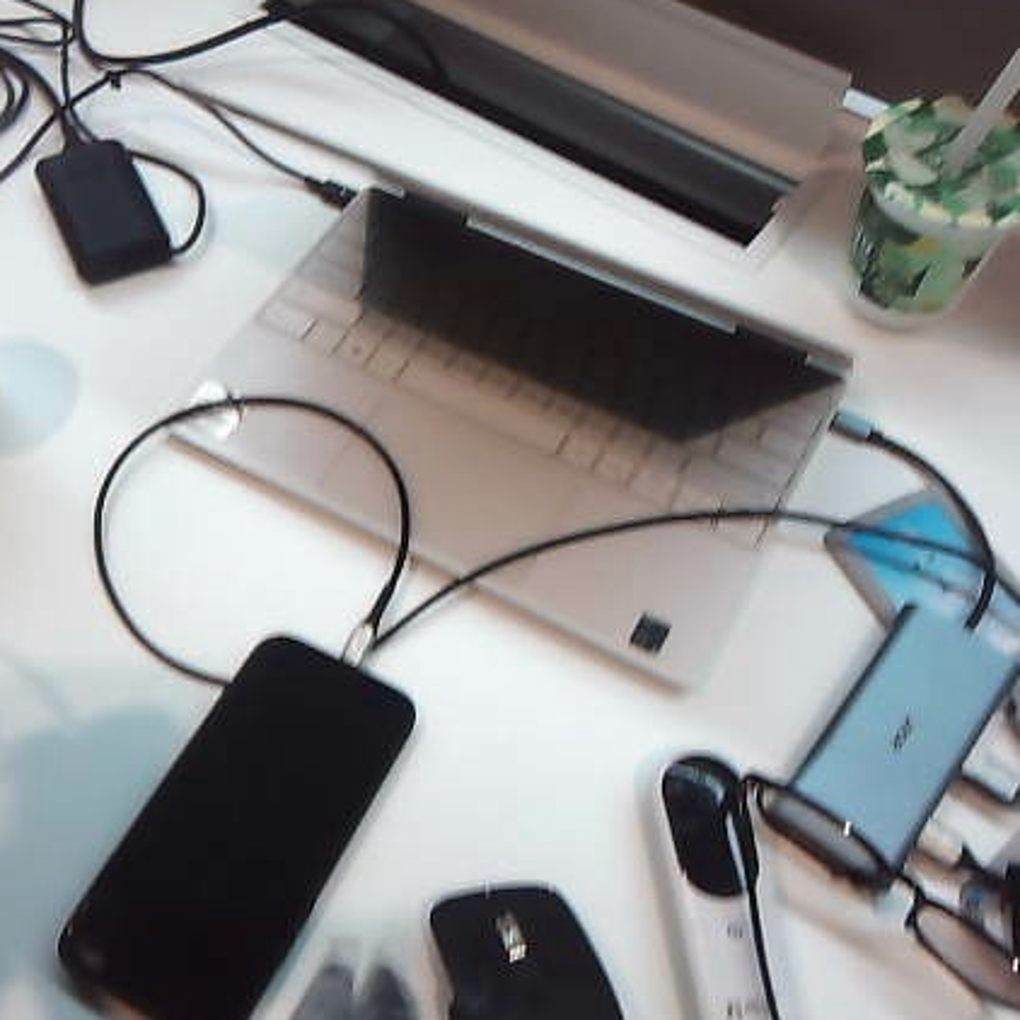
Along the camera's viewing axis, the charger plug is 50 cm out.
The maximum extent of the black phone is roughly 16 cm.
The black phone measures 8 cm across.
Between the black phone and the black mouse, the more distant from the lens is the black phone.
